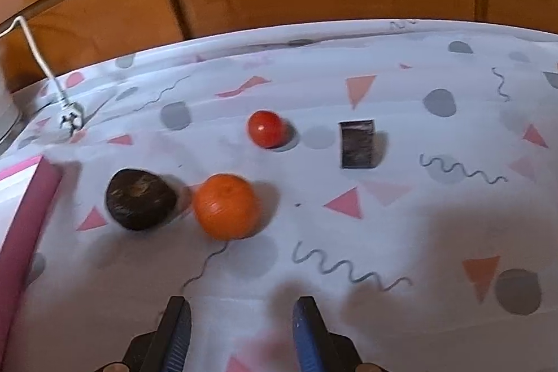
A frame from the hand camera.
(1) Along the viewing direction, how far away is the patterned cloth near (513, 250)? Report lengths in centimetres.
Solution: The camera is 15.6 cm from the patterned cloth near (513, 250).
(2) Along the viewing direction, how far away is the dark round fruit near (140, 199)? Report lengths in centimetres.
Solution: The camera is 22.4 cm from the dark round fruit near (140, 199).
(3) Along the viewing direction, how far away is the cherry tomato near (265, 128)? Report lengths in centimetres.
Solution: The camera is 25.7 cm from the cherry tomato near (265, 128).
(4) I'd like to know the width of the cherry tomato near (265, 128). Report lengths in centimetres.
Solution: Close to 3.0 cm.
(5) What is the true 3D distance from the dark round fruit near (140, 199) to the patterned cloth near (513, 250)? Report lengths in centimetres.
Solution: 23.7 cm
